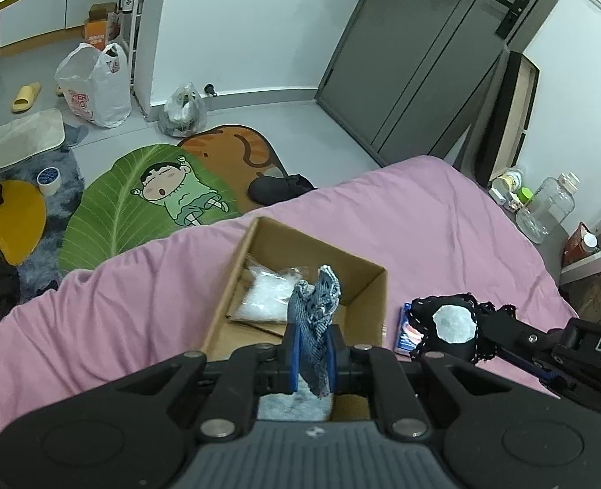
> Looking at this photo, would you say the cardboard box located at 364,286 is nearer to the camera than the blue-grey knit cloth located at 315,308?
No.
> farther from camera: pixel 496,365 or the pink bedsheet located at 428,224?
The pink bedsheet located at 428,224 is more distant.
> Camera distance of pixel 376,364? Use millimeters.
Pixel 376,364 sits about 89 millimeters away.
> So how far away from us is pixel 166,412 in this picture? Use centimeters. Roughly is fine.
It's about 6 centimeters away.
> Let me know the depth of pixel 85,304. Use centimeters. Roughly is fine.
It's 28 centimeters away.
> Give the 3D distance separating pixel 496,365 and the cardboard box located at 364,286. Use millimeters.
Straight line: 267 millimeters.
